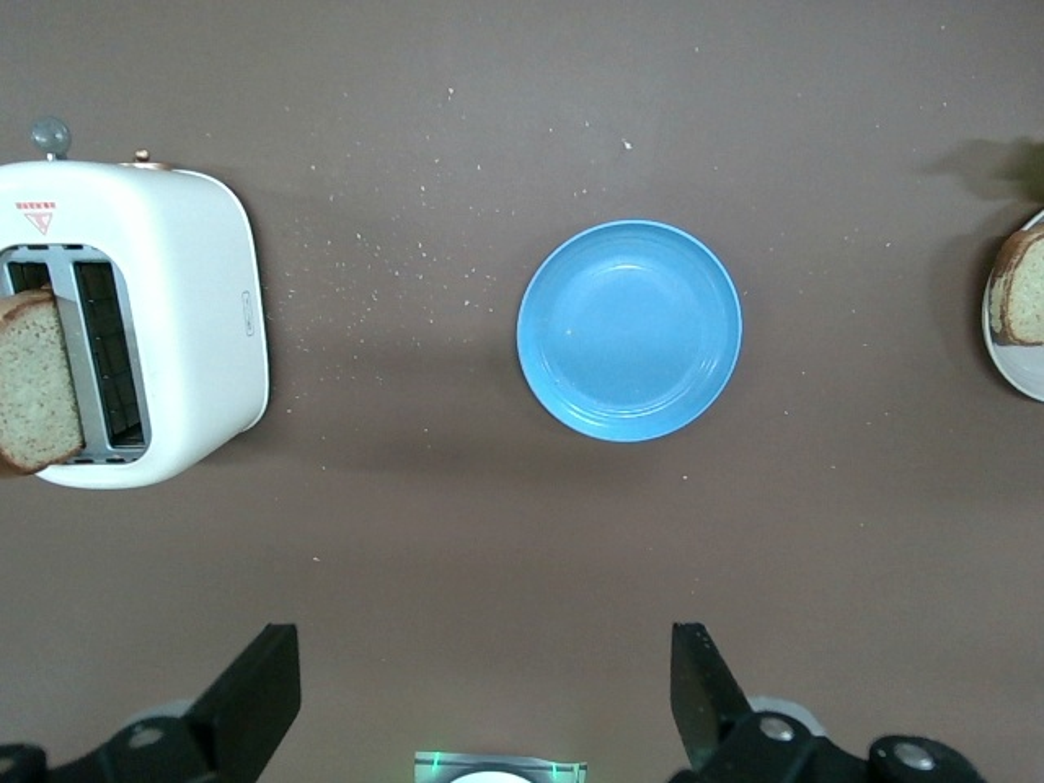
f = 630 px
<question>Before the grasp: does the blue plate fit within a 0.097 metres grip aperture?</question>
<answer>No.</answer>
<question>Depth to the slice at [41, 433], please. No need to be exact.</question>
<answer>0.40 metres.</answer>
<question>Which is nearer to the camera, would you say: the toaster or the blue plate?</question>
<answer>The toaster.</answer>
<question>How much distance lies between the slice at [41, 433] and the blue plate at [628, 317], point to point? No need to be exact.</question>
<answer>0.45 metres.</answer>
